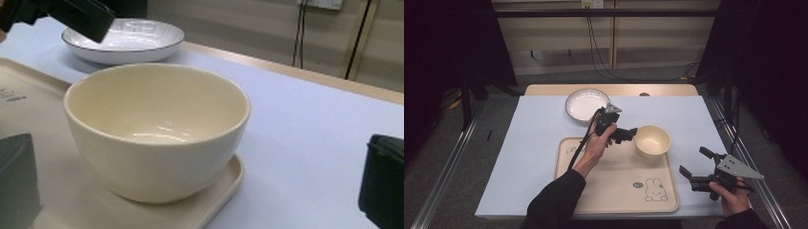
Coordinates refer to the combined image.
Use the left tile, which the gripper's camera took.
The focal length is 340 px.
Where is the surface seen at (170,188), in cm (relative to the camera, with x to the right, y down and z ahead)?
(-1.9, 4.4, 19.8)

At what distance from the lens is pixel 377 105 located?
0.386 meters

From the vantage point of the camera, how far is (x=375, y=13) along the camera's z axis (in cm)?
137.9

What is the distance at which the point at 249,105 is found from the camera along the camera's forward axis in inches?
8.69

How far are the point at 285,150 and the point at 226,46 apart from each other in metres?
1.488

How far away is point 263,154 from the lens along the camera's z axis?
286mm

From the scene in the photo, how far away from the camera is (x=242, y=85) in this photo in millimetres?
412

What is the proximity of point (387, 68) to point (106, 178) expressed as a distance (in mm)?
1466

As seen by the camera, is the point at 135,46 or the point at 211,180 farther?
the point at 135,46

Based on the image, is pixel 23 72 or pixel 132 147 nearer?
pixel 132 147

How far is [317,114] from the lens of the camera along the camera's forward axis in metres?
0.356

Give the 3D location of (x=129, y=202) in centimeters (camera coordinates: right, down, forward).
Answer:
(-4.9, 5.9, 21.9)

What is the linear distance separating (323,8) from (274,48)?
0.262 metres

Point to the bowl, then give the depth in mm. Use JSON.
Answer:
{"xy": [157, 126], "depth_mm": 292}

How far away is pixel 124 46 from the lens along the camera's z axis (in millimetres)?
513

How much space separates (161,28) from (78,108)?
34.1cm

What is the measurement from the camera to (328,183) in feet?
0.847

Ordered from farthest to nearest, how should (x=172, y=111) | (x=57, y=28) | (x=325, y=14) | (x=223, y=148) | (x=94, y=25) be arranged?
(x=325, y=14)
(x=57, y=28)
(x=172, y=111)
(x=94, y=25)
(x=223, y=148)
